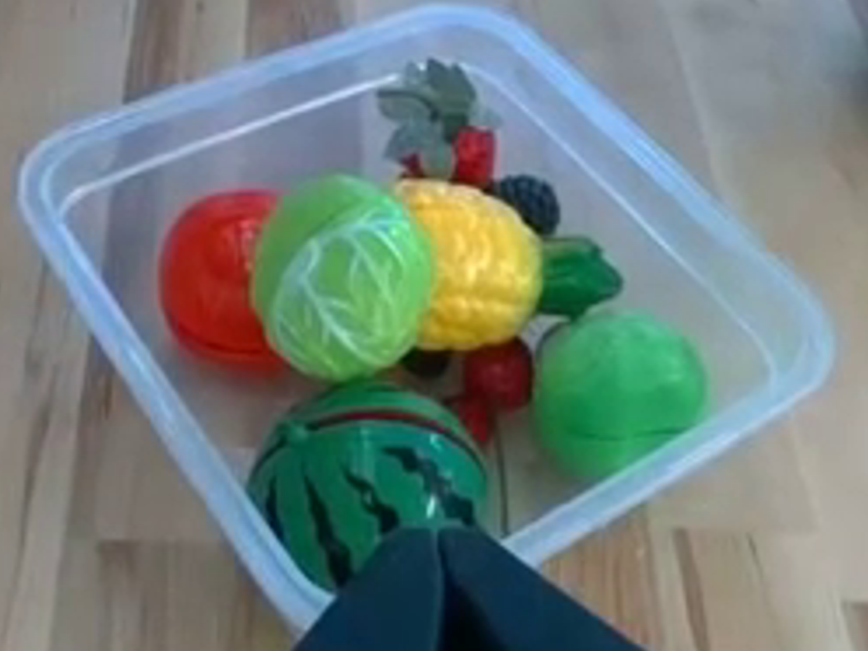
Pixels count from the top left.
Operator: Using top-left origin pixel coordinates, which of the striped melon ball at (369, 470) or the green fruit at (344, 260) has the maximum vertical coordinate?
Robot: the striped melon ball
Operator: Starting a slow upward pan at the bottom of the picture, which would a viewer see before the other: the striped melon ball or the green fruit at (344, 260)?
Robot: the striped melon ball
